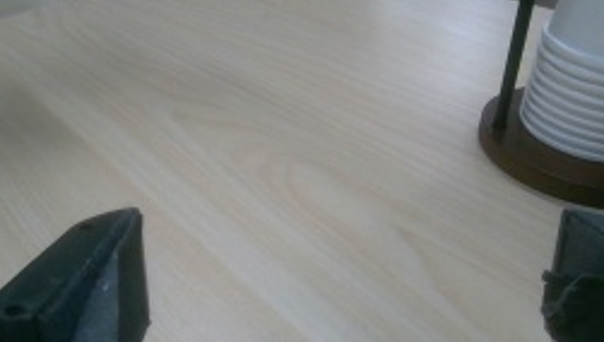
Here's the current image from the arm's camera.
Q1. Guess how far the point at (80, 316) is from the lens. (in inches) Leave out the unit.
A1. 2.8

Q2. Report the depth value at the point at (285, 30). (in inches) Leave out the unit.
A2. 16.6

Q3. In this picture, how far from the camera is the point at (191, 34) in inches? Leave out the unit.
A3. 16.2

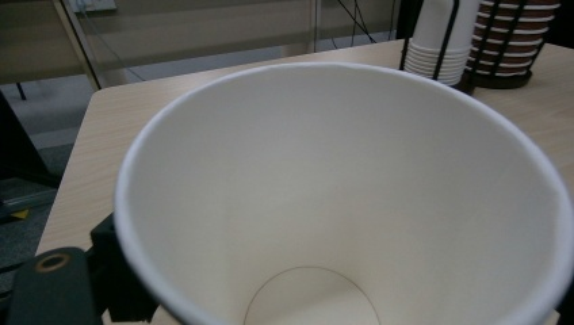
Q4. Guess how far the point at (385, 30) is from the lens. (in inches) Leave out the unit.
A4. 70.2

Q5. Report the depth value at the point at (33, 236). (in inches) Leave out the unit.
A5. 42.1

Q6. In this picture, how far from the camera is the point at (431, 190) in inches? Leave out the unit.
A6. 3.8

